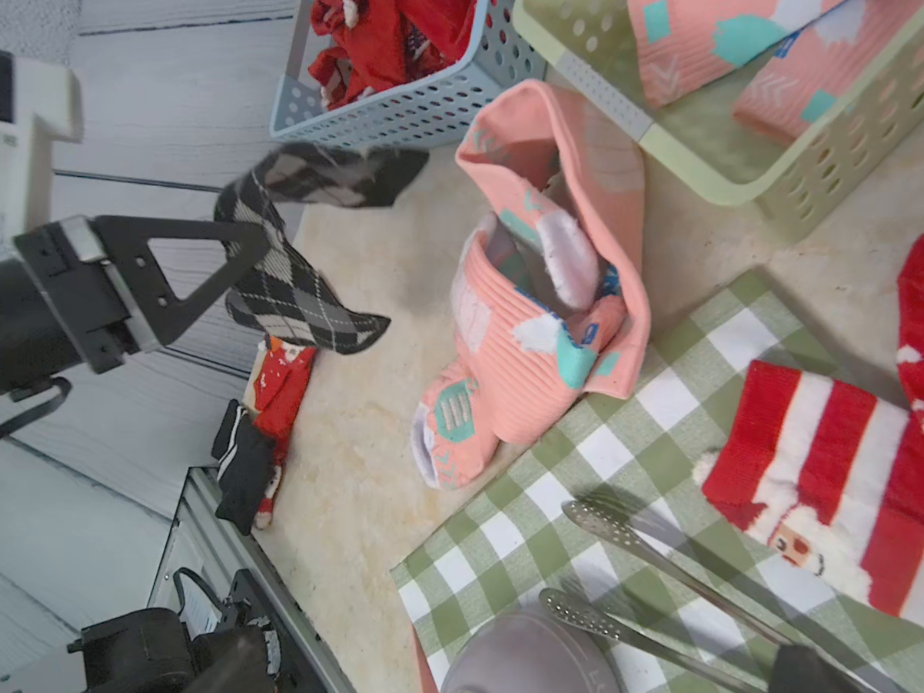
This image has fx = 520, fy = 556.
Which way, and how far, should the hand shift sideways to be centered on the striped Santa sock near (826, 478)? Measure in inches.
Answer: Right by 5.1 inches.
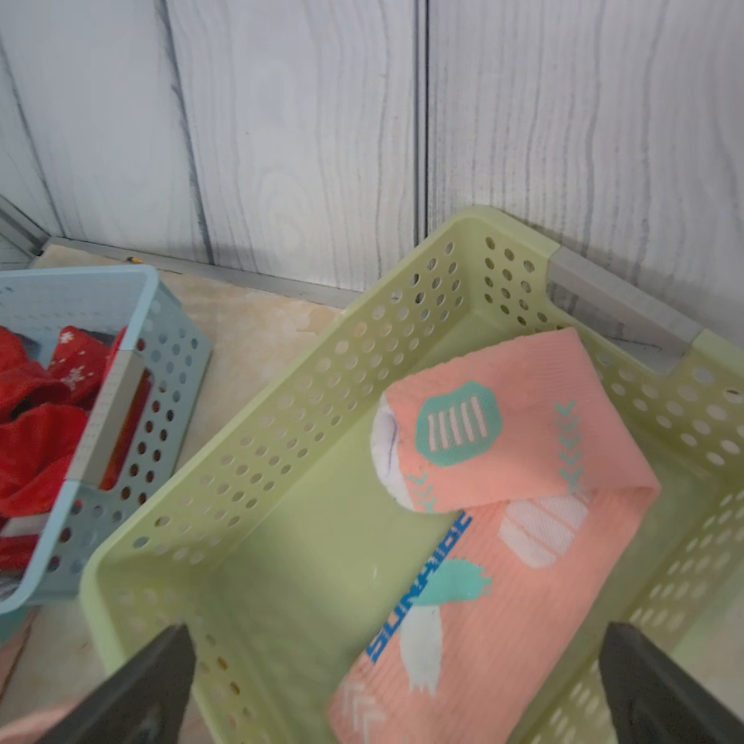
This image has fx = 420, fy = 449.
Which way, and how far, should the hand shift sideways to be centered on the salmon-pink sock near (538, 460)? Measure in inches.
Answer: Right by 2.8 inches.
